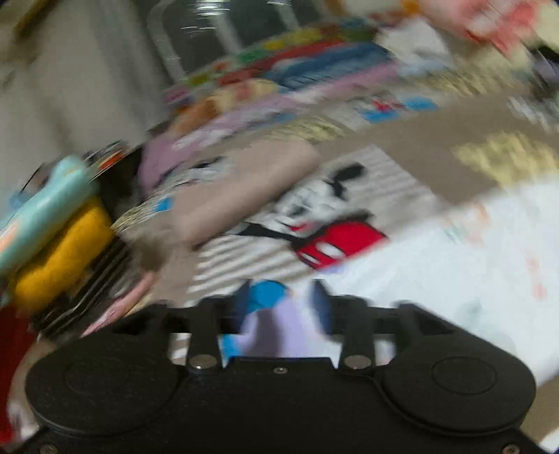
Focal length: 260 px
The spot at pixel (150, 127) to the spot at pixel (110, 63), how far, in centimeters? 53 centimeters
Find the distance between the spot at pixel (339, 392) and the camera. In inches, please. 2 inches
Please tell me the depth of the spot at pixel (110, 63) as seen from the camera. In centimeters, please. 111 centimeters
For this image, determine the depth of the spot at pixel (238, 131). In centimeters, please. 107 centimeters
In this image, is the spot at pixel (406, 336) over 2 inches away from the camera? yes
